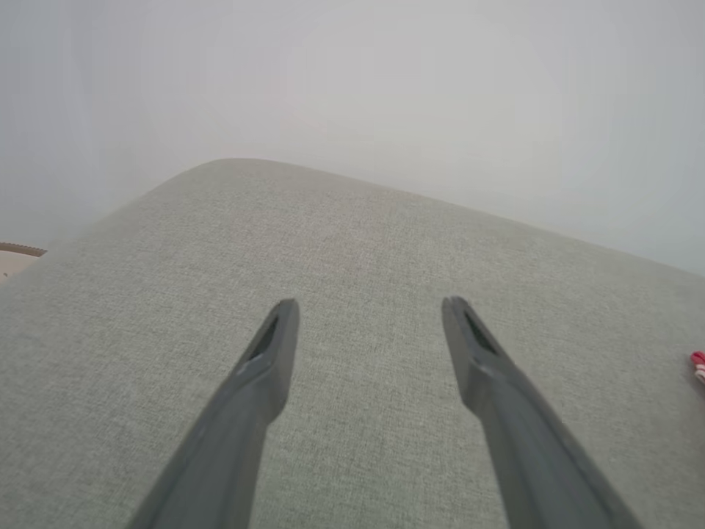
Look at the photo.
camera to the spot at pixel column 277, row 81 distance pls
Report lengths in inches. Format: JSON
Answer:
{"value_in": 21.3}
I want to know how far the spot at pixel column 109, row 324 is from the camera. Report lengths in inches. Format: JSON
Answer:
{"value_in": 9.0}
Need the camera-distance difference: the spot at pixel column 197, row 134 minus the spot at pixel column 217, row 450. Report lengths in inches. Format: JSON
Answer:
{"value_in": 21.7}
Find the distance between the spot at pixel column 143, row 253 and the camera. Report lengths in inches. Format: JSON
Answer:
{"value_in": 11.2}
